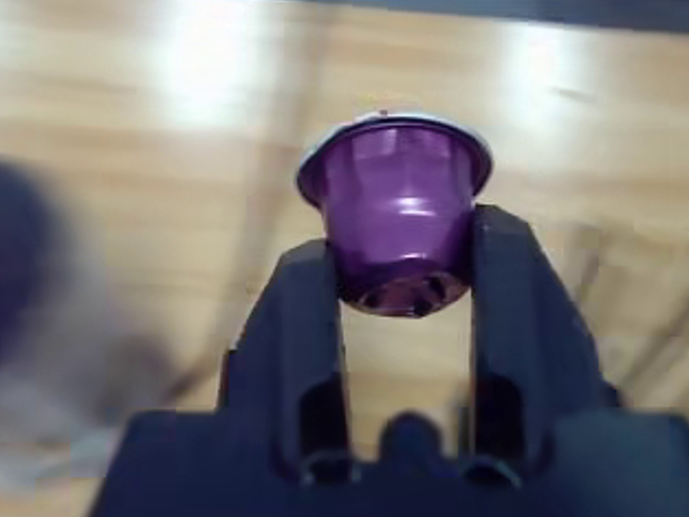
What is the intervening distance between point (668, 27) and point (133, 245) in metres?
1.654

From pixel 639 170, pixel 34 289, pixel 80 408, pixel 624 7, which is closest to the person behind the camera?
pixel 34 289

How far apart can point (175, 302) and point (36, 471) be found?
126 millimetres

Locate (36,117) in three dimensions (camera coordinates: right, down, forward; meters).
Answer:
(-0.233, -0.107, 0.523)

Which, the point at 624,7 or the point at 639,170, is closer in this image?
the point at 639,170

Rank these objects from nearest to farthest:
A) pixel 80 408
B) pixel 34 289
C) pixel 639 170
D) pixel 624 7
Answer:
pixel 34 289
pixel 80 408
pixel 639 170
pixel 624 7

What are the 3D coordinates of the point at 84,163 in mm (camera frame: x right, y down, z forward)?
(-188, -69, 497)

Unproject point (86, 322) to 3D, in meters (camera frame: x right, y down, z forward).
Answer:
(-0.104, 0.026, 0.276)

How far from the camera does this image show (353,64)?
20.94 inches

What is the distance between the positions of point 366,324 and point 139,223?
0.577ft

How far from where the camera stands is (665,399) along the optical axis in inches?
14.93

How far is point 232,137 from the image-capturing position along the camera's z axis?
0.501 metres

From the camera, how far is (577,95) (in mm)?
503

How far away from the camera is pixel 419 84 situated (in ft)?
1.699

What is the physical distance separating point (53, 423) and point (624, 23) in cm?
175.9

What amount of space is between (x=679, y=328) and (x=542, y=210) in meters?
0.120

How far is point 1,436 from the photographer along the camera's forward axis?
0.286 meters

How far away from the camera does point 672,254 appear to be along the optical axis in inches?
16.86

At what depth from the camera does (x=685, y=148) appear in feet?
1.545

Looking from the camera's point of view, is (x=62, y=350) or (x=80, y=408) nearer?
(x=62, y=350)

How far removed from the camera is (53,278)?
249mm

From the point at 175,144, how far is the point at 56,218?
0.252m
